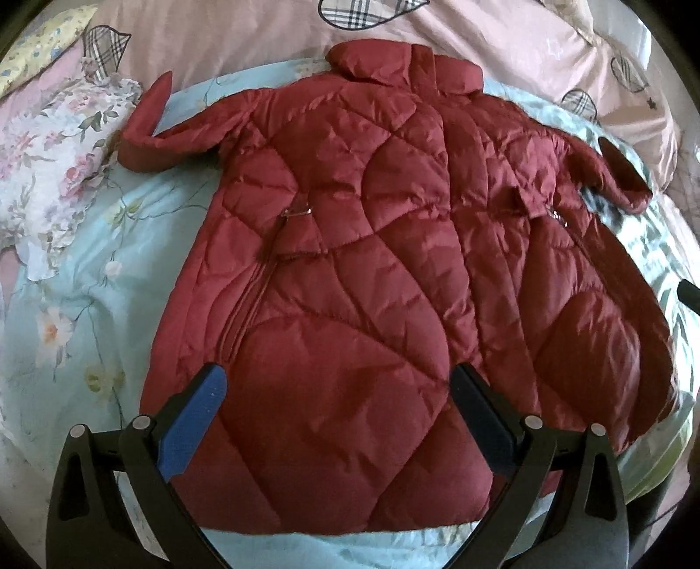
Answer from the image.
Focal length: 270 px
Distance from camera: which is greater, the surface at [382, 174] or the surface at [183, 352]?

the surface at [382, 174]

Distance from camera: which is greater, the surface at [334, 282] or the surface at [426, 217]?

the surface at [426, 217]

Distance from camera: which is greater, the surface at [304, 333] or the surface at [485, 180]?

the surface at [485, 180]

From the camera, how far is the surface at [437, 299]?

19.2 cm

